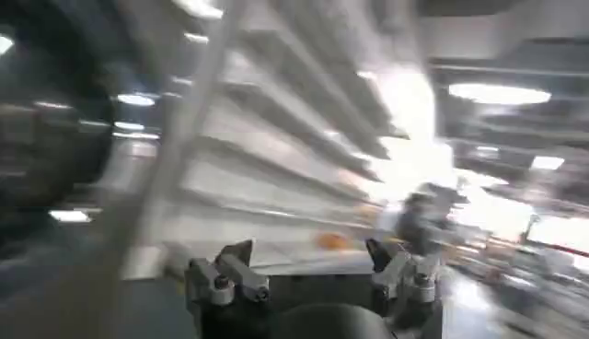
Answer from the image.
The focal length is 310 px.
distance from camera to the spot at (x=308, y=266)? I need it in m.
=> 2.64 meters.
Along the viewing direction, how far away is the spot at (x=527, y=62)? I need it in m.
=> 4.85 meters.
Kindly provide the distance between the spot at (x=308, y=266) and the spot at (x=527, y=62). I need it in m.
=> 4.97 meters.
